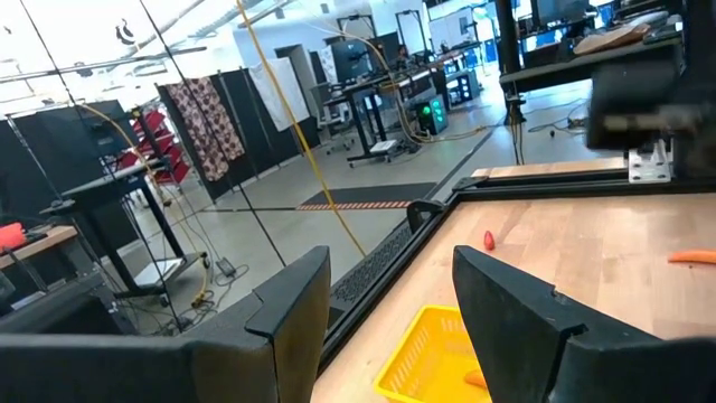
**How far does the hand have to reach forward to get level with the yellow basket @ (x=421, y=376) in cm?**
Along the tool axis, the yellow basket sits beyond the tool tip by 17.0 cm.

**Tell me which way, left or right, the TCP should go for the yellow basket.**
The yellow basket lies to the gripper's right.

**Where does the yellow basket lie vertically with respect to the gripper's line of approach, according to the wrist camera in cm?**
The gripper's vertical error to the yellow basket, expressed in its own frame, is 21.5 cm down.

